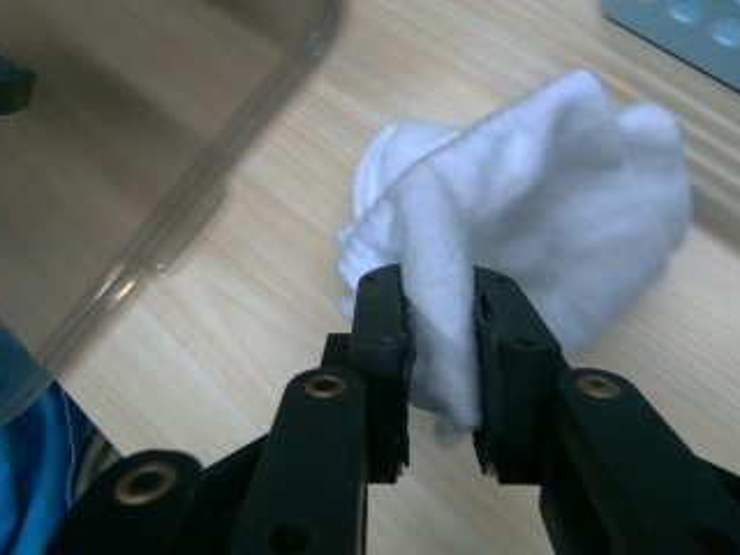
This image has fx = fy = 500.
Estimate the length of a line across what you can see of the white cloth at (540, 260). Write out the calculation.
True size ≈ 8.9 cm
Endpoints: (441, 125), (595, 335)
Apparent size = √((595 - 441)² + (335 - 125)²) = 260 px
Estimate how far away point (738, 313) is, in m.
0.155
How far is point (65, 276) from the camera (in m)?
0.200
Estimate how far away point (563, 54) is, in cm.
18.3
